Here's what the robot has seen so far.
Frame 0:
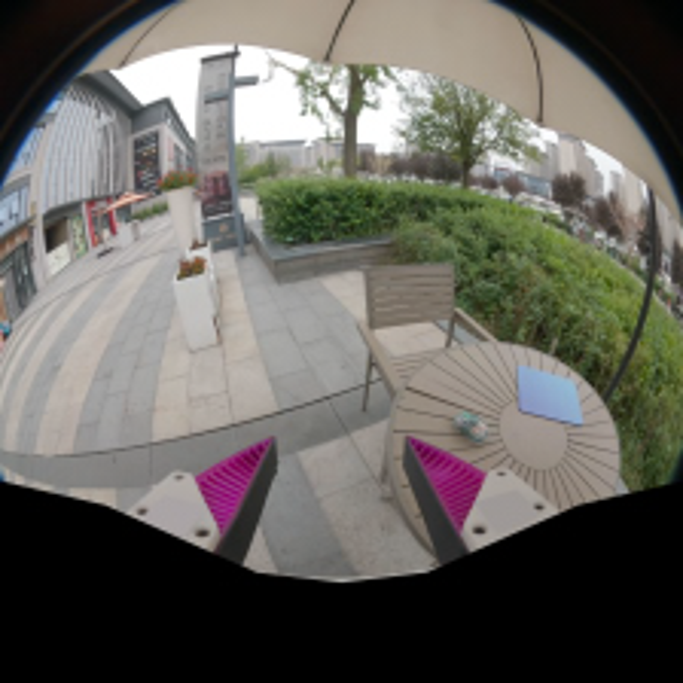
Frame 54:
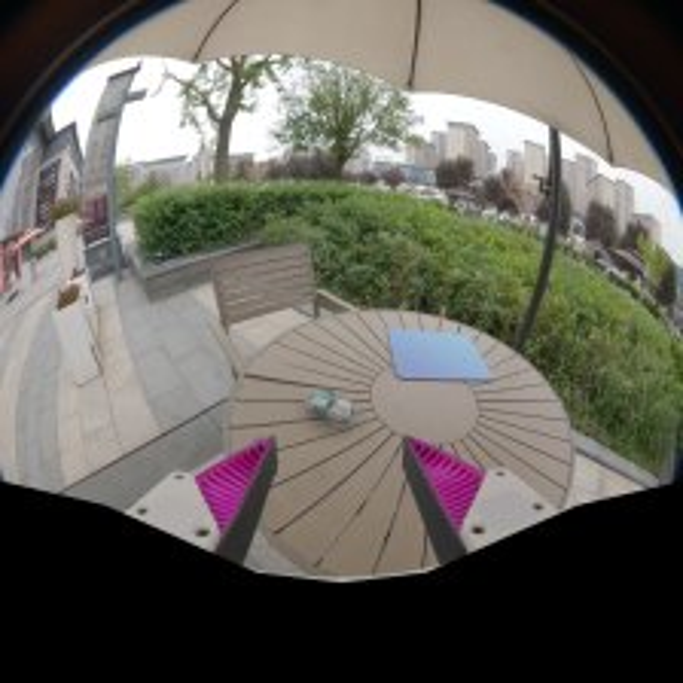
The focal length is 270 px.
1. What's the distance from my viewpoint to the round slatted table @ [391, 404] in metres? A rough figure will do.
roughly 0.5 m
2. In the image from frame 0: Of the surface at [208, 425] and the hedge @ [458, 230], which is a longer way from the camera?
the hedge @ [458, 230]
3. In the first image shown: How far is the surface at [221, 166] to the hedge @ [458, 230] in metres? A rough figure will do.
roughly 4.0 m
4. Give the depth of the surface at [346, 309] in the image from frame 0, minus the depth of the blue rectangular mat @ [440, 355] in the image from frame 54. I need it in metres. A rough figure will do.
2.0 m
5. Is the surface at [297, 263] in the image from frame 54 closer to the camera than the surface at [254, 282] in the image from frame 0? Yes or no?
yes
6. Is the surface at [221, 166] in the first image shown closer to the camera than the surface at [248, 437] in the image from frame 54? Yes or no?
no
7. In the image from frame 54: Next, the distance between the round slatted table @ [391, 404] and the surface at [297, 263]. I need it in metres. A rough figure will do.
roughly 0.9 m
